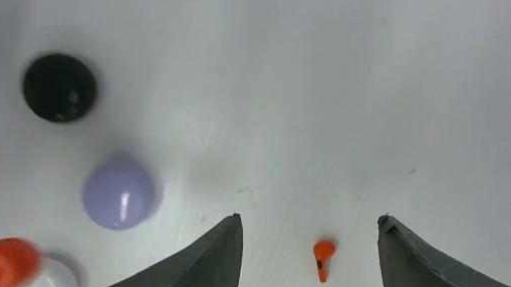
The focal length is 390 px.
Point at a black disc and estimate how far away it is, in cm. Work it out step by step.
Position in the image: (59, 84)
Endpoints: (44, 119), (74, 59)
Span in the image = sqrt((74 - 44)**2 + (119 - 59)**2) = 67 px
Actual span ~ 4.7 cm
Distance = focal length * actual span / span in the image = 390 * 4.7 / 67 = 27.4 cm
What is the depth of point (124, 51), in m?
0.279
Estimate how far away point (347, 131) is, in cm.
28.4
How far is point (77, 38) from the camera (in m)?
0.278
